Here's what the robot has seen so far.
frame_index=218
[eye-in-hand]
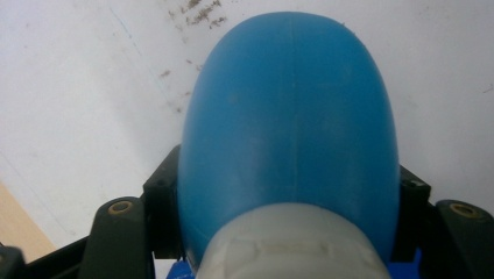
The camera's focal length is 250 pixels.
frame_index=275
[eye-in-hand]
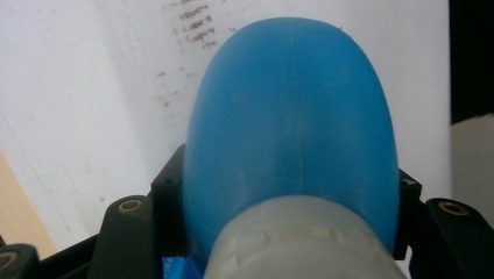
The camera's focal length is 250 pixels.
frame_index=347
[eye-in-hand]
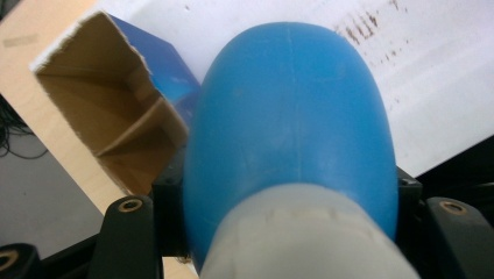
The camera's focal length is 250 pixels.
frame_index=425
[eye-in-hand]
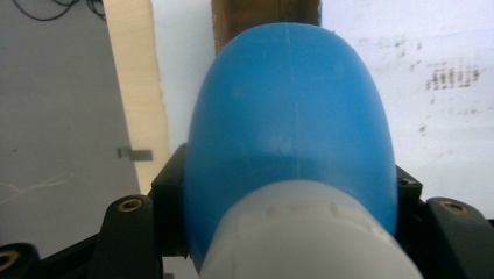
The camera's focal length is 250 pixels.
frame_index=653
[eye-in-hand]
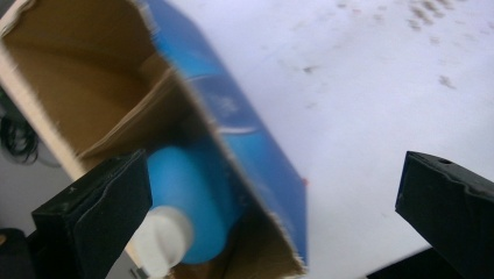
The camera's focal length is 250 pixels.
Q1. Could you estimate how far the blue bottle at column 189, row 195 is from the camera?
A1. 15.7 cm.

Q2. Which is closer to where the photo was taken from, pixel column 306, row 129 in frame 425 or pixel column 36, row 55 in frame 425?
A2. Pixel column 306, row 129 in frame 425.

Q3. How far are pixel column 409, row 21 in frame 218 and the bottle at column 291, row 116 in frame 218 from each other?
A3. 17.9 cm.

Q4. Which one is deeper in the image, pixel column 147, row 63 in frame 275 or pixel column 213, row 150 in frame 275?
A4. Pixel column 147, row 63 in frame 275.

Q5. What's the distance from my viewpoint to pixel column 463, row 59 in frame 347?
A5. 35.3 cm.

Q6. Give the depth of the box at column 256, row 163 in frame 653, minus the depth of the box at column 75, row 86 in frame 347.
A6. -9.9 cm.

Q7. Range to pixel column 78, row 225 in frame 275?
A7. 32.4 cm.

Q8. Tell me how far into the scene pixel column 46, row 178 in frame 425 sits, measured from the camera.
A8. 125.4 cm.

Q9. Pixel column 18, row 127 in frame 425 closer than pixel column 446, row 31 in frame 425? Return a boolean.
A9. False

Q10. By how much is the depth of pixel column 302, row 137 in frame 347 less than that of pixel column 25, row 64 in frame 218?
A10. 15.1 cm.

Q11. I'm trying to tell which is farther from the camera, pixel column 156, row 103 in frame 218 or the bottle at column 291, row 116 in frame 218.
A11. Pixel column 156, row 103 in frame 218.

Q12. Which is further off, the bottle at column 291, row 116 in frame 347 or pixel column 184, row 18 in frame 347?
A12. Pixel column 184, row 18 in frame 347.

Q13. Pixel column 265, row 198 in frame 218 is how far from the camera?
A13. 6.1 cm.

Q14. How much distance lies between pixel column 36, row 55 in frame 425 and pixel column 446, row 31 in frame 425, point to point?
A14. 146.1 cm.

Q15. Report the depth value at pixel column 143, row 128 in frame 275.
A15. 28.2 cm.

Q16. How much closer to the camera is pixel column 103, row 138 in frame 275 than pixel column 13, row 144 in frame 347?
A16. 91.9 cm.

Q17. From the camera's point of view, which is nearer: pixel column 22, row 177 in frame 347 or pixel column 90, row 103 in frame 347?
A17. Pixel column 90, row 103 in frame 347.

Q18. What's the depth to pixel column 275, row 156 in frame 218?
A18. 6.3 cm.

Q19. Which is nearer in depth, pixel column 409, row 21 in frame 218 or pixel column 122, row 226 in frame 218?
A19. Pixel column 122, row 226 in frame 218.

